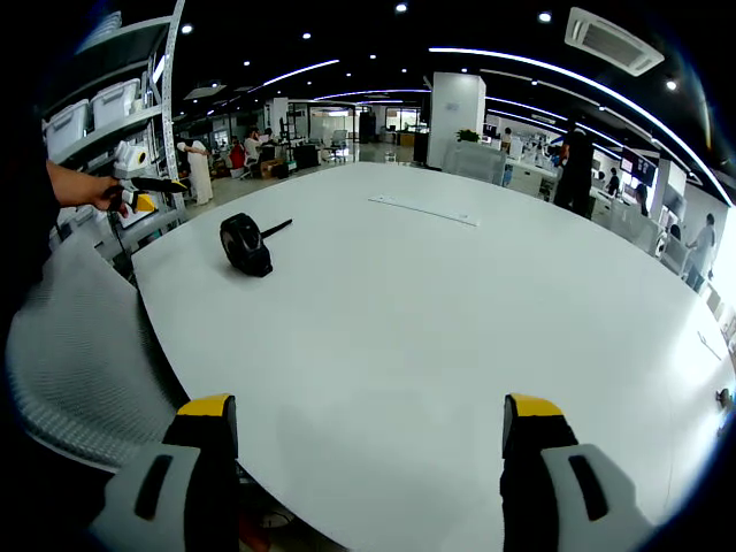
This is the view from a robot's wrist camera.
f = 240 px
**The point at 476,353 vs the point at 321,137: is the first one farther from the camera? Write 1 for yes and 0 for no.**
0

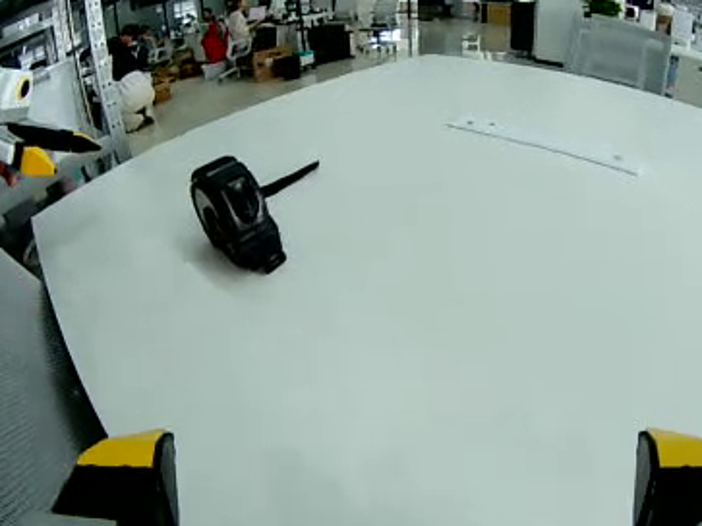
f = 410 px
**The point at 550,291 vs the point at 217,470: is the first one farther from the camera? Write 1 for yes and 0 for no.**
1

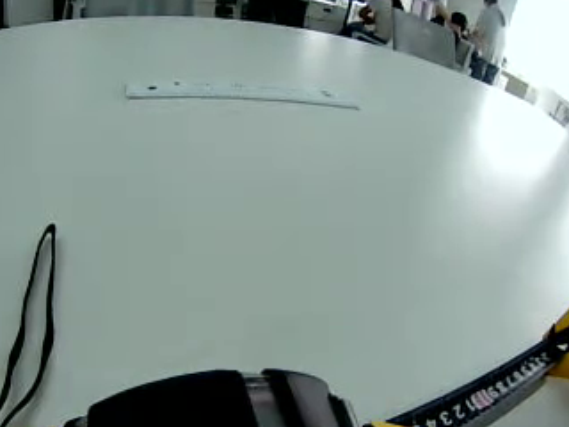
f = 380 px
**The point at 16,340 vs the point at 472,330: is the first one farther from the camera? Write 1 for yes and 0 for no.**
0

